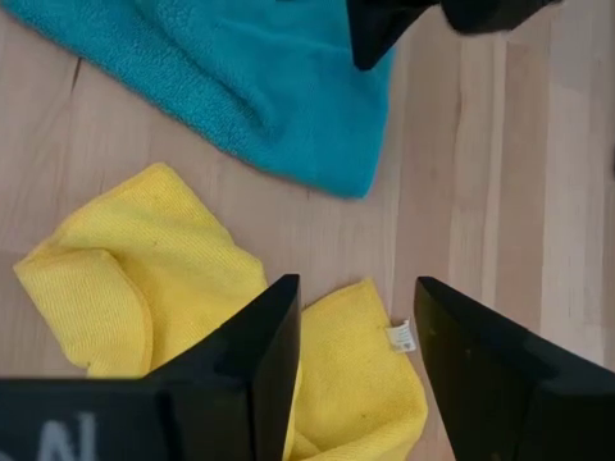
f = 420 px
Operator: Tell me the distance between the camera and the point at (572, 241). A rough figure will do. Write numbers in words.
Robot: thirty-seven centimetres
Operator: What's the range from the camera to the point at (338, 355)? A rough figure will do. Write numbers in words.
Robot: thirty centimetres
Operator: Is the point at (19, 307) nearer the camera than the point at (409, 186), or is it the reverse?
Robot: the point at (19, 307)
